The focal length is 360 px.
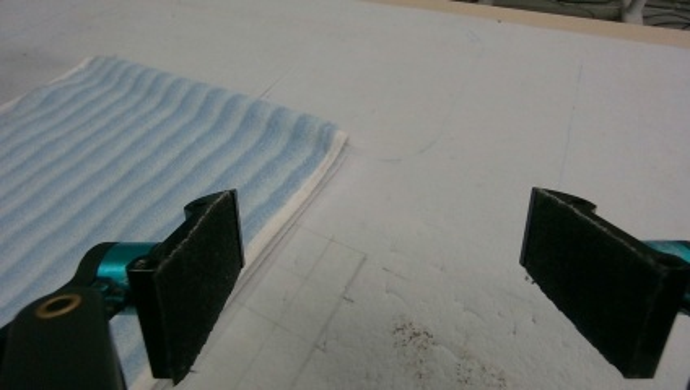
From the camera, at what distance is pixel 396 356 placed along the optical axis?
0.462 ft

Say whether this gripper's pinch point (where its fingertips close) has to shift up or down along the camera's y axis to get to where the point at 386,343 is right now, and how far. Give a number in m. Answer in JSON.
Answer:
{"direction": "down", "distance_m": 0.054}

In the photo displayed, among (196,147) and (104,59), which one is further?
(104,59)

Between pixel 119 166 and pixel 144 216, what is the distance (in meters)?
0.05

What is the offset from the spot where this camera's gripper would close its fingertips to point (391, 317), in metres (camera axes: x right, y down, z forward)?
(0.011, 0.046, 0.039)

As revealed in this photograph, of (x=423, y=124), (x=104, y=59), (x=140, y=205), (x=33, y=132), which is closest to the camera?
(x=140, y=205)

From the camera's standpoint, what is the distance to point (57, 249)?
188mm

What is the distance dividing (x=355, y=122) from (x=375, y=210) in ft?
0.24

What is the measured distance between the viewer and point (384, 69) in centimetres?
27.5

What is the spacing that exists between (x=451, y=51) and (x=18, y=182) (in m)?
0.32

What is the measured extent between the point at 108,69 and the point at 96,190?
0.521ft

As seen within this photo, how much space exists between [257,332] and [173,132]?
162 millimetres

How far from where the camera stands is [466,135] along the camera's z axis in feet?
0.72

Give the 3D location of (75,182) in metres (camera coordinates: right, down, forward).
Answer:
(-0.169, -0.007, 0.220)

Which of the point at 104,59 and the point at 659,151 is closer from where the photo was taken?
the point at 659,151

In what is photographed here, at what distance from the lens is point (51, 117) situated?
26.9cm

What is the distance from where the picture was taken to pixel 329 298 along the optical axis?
159mm

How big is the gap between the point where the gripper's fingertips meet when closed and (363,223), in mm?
72

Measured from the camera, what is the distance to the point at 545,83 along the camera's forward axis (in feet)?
0.81

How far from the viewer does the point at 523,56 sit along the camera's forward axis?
0.27 metres

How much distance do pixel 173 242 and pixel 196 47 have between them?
0.31 metres

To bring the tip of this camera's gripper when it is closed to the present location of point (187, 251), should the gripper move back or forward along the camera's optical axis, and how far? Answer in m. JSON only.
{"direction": "back", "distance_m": 0.039}

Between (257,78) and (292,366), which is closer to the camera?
(292,366)

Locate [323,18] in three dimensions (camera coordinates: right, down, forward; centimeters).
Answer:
(-2.1, -17.0, 34.1)

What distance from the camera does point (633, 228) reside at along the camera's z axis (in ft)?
0.55

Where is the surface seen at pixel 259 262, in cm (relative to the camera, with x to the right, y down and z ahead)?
(-4.2, 3.3, 17.4)

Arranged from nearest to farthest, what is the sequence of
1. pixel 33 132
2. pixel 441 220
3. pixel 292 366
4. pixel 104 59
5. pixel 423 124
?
pixel 292 366 < pixel 441 220 < pixel 423 124 < pixel 33 132 < pixel 104 59
